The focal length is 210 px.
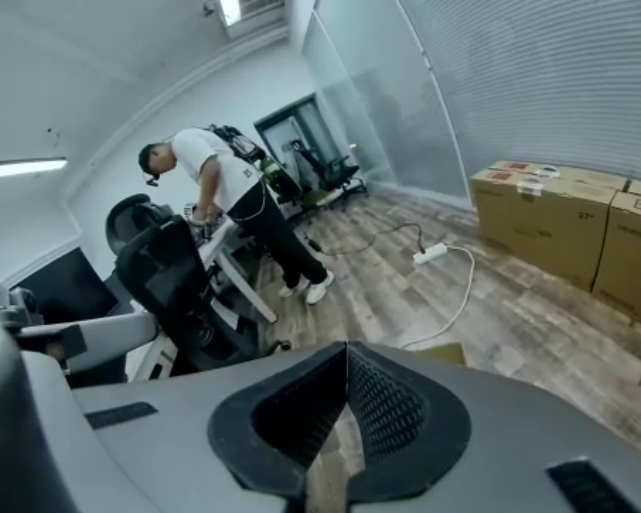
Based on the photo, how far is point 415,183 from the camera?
78.29 inches

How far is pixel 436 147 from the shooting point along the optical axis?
4.479ft

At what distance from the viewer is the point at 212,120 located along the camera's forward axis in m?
2.83

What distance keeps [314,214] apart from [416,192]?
175.9cm

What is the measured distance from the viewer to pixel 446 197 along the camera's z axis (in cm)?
162.2

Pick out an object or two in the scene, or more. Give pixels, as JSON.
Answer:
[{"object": "box", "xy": [437, 356]}]

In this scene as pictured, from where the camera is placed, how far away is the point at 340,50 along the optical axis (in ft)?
5.31

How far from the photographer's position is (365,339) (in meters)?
1.11

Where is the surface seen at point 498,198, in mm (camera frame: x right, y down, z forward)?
(867, -273, 804)

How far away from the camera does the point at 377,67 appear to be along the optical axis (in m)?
1.34

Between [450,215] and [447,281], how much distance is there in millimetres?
723

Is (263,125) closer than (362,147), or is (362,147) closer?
(362,147)

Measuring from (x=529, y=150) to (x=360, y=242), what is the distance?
1.49 meters

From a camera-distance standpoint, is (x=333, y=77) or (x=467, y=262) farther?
(x=333, y=77)

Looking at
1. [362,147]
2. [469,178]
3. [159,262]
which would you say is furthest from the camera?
[362,147]

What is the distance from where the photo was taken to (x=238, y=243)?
138.38 inches

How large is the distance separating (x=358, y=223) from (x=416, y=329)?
1497mm

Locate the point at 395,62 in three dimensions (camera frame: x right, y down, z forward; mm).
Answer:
(508, -1431, 1146)
